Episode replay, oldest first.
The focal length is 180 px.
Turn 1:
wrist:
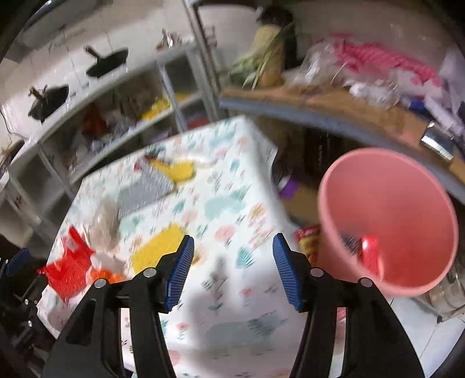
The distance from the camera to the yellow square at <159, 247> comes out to 185 millimetres.
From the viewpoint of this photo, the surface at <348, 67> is 320 millimetres away.
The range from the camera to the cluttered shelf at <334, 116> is 280 millimetres.
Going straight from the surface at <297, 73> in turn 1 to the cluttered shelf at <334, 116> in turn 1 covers 135 millimetres.
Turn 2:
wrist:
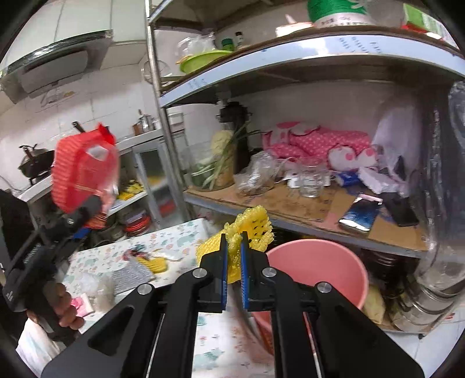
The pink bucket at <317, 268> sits 347 millimetres from the camera.
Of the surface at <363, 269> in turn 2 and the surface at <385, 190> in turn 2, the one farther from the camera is the surface at <385, 190> in turn 2.
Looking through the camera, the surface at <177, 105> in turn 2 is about 624 millimetres away.
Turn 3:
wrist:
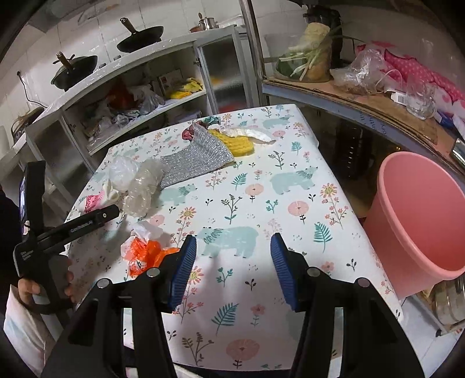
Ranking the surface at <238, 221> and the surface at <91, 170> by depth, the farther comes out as the surface at <91, 170>.
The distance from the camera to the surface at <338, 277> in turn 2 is 305 millimetres.
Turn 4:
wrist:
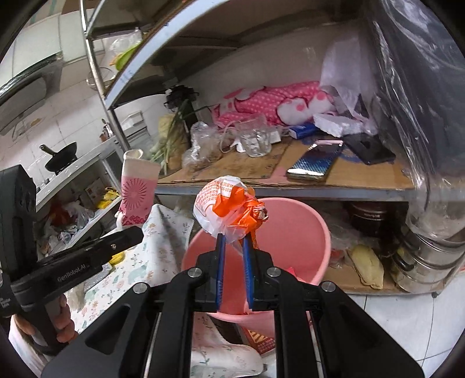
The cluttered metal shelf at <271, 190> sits 338 millimetres from the camera.
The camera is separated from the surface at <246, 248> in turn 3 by 167 millimetres.
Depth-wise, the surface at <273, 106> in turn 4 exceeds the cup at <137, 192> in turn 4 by 352 millimetres.
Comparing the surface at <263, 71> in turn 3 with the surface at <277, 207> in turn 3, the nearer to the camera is the surface at <277, 207> in turn 3.
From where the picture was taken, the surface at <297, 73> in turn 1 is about 315 millimetres away.
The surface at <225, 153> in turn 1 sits 313 millimetres from the camera.
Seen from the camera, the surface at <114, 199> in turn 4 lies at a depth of 1008 millimetres.
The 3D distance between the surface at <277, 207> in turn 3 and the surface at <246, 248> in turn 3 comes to 58 millimetres.
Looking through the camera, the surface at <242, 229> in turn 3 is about 183 millimetres away.
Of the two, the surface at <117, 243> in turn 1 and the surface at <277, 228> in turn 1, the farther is the surface at <117, 243> in turn 1.
